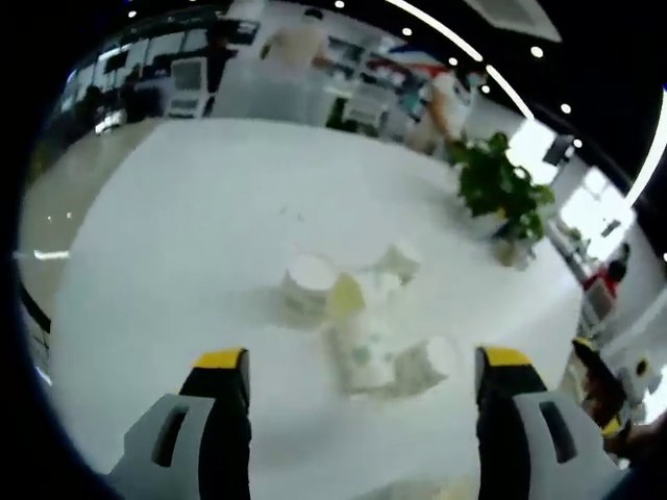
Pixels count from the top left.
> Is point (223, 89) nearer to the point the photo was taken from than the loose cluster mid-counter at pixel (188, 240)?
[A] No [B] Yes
[A] No
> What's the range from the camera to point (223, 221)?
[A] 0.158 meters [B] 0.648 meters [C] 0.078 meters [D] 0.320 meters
[D] 0.320 meters
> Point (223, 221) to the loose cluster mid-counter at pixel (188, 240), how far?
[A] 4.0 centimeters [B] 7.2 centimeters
[B] 7.2 centimeters
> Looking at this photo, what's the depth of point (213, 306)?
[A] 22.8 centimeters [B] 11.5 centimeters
[A] 22.8 centimeters
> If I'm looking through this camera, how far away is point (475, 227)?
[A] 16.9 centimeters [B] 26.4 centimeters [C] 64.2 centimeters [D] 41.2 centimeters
[C] 64.2 centimeters
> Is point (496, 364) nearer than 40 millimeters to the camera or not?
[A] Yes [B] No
[B] No
